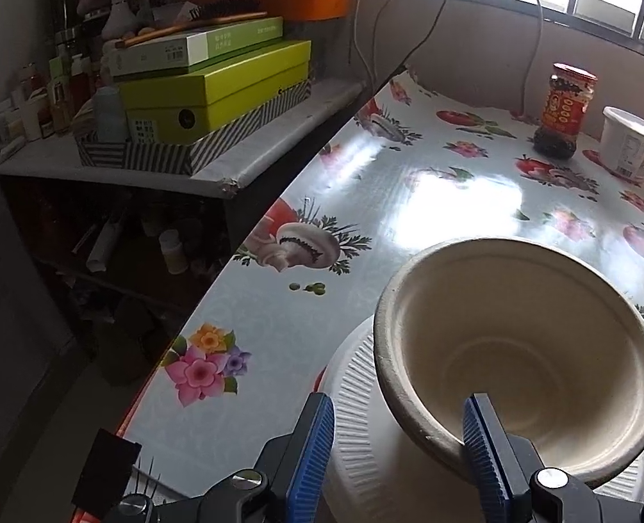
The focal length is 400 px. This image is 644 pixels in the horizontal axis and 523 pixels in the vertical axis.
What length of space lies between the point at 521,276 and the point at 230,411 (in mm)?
173

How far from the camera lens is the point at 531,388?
169 mm

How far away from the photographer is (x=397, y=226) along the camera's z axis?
1.084ft

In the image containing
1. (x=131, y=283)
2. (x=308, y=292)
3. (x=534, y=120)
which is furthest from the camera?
(x=131, y=283)

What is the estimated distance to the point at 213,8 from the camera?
1.612 feet

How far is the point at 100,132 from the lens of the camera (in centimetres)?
46.6

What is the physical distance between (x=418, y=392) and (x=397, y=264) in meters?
0.141

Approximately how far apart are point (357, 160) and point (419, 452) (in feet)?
1.067

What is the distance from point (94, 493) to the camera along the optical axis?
0.161 m

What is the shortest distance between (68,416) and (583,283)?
3.774 feet

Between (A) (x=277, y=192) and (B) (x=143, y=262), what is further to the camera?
(B) (x=143, y=262)

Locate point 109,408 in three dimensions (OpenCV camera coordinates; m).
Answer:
(-0.576, 0.356, 0.874)

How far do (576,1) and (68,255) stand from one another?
1162mm

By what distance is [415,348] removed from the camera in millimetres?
166

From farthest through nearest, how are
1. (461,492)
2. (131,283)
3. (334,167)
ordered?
(131,283) → (334,167) → (461,492)

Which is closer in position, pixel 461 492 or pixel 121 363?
pixel 461 492

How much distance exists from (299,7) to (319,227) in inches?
17.46

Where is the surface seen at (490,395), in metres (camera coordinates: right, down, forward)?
(0.081, 0.065, 0.170)

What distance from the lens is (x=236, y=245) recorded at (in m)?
0.497

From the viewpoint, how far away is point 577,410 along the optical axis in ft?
0.484

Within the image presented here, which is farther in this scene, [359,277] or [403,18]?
[403,18]

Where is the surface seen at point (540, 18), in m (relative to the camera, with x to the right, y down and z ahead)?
(0.373, -0.471, 0.547)

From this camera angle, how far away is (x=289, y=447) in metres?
0.091
